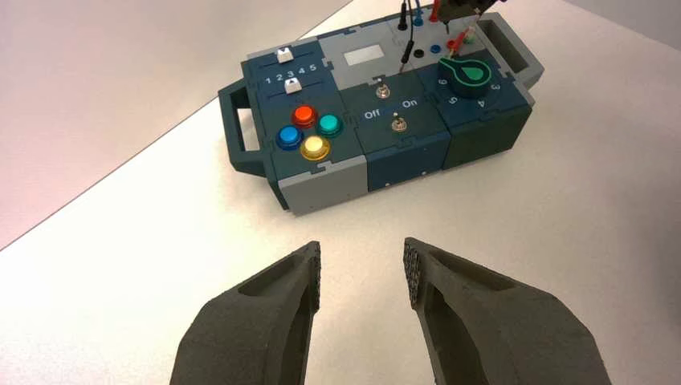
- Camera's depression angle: 63 degrees
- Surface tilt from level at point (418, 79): 0 degrees
